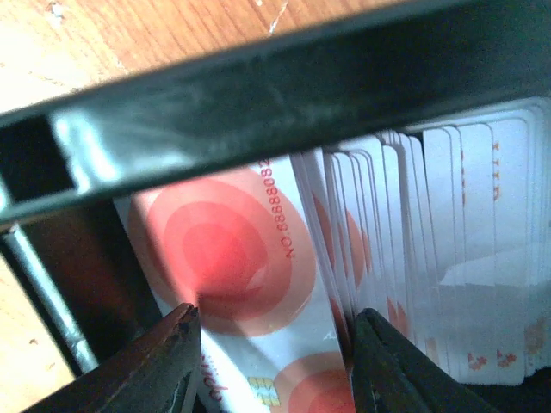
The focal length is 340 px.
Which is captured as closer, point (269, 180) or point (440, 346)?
point (269, 180)

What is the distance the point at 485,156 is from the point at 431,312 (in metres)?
0.05

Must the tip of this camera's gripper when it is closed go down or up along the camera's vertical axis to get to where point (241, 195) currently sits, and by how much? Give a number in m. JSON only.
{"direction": "up", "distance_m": 0.035}

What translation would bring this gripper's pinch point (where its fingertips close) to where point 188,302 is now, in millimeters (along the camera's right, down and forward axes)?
(-26, -5, 1)

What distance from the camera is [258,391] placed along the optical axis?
101mm

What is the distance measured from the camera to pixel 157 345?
0.07 meters

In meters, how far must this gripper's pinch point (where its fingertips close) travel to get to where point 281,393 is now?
0.02

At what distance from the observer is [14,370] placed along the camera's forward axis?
0.13 meters

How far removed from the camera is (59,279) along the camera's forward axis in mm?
74

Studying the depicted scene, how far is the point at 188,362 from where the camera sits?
84 mm

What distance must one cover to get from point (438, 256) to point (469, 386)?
0.05 meters

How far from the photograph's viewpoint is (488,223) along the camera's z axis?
0.09 m

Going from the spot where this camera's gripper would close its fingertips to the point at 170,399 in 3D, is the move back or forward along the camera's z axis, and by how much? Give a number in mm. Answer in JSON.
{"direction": "back", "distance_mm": 19}

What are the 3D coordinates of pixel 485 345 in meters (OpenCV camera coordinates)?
(0.063, 0.042, 0.099)

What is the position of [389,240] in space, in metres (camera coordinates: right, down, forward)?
(0.031, 0.010, 0.090)

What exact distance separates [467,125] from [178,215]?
7.5cm

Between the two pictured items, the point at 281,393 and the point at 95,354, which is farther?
the point at 281,393

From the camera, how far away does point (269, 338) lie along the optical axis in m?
0.09

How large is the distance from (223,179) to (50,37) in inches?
2.76

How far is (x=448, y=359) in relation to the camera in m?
0.10

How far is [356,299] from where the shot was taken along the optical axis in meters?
0.09

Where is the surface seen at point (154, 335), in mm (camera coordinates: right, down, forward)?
(-25, 27, 71)

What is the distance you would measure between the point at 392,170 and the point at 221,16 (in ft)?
0.21

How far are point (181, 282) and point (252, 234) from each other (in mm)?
28
